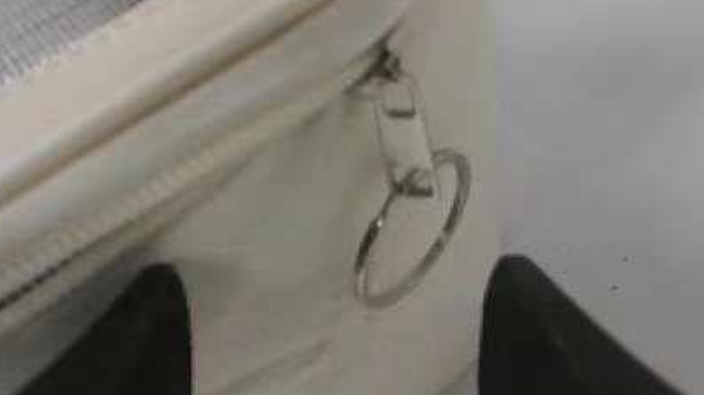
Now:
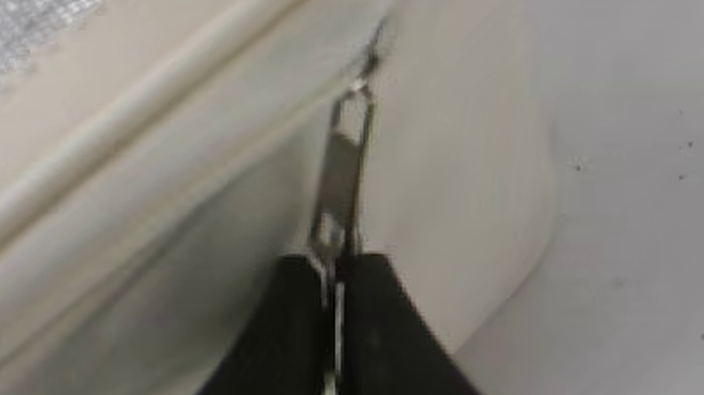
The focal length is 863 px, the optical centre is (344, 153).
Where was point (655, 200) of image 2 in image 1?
[595, 300]
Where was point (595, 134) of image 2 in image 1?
[545, 237]
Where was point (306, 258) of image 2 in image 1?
moved
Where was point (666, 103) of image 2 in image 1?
[610, 216]
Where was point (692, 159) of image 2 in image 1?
[630, 267]
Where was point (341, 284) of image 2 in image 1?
on the gripper
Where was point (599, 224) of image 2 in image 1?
hidden
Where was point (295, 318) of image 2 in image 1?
on the gripper
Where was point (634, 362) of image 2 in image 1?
out of view
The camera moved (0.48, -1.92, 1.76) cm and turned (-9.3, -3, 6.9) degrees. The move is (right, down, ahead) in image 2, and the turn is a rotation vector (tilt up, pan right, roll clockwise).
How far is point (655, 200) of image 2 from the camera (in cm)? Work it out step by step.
Match in image 1: (595, 300)
Lens distortion: small
With the camera's turn undone = (595, 300) rotated by (9.3, 3, -6.9) degrees = (649, 126)
Shift in y = 126 − 200 = -74 px
Pixels from centre = 126 − 153 = -27 px
Depth = (focal length × move down − pixels from centre × move ahead) ÷ shift = (863 × (-1.92) − (-27) × 1.76) ÷ (-74) = (-1656.96 − (-47.52)) ÷ (-74) = -1609.44 ÷ (-74) = 21.7 cm
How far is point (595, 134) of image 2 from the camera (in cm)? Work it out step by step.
Match in image 1: (545, 237)
Lens distortion: small
With the camera's turn undone = (545, 237) rotated by (9.3, 3, -6.9) degrees = (593, 69)
Shift in y = 69 − 134 = -65 px
Pixels from centre = 69 − 153 = -84 px
Depth = (focal length × move down − pixels from centre × move ahead) ÷ shift = (863 × (-1.92) − (-84) × 1.76) ÷ (-65) = (-1656.96 − (-147.84)) ÷ (-65) = -1509.12 ÷ (-65) = 23.2 cm
